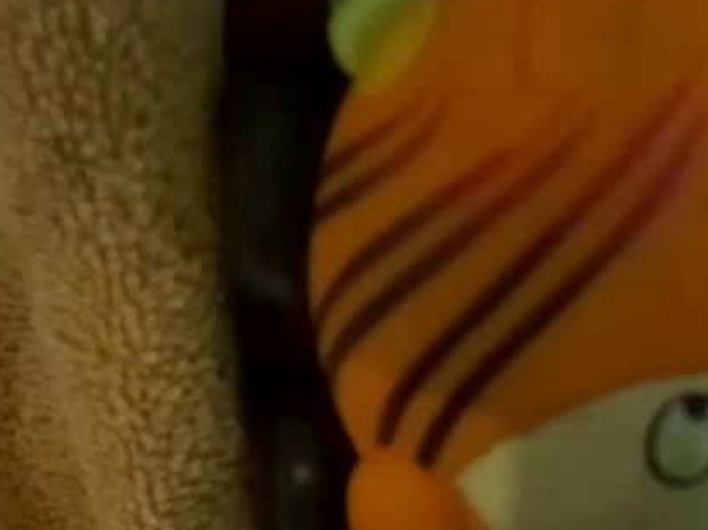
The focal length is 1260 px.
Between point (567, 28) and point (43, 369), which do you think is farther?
point (43, 369)

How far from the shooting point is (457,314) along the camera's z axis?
0.12 m

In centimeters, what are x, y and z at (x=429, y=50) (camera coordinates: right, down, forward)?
(0.7, -2.1, 12.4)

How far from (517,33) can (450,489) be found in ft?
0.15

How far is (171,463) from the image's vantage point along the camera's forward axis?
0.530 ft

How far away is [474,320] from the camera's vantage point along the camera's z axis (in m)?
0.12

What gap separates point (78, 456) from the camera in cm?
17.1

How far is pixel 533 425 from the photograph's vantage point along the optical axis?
11.7 centimetres

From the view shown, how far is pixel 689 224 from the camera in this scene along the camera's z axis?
4.50 inches

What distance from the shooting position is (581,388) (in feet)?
0.38

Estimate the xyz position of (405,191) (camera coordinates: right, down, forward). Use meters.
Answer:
(0.005, -0.007, 0.123)

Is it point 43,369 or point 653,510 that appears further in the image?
point 43,369

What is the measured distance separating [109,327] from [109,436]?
1.6 centimetres

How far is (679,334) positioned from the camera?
115mm

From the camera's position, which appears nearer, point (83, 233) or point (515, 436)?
point (515, 436)

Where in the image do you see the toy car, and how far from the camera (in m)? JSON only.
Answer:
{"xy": [696, 243], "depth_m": 0.114}
